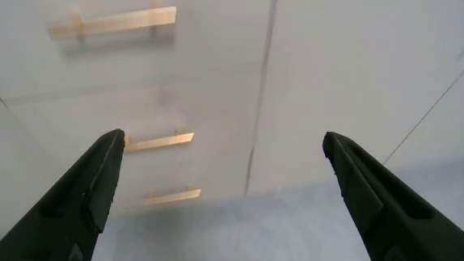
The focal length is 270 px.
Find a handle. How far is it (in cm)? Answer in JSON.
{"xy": [158, 16], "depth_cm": 34.9}
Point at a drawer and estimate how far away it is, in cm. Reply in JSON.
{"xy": [208, 106], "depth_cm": 50.8}
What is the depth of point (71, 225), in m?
0.08
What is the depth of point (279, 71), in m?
0.48
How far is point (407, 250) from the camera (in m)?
0.07
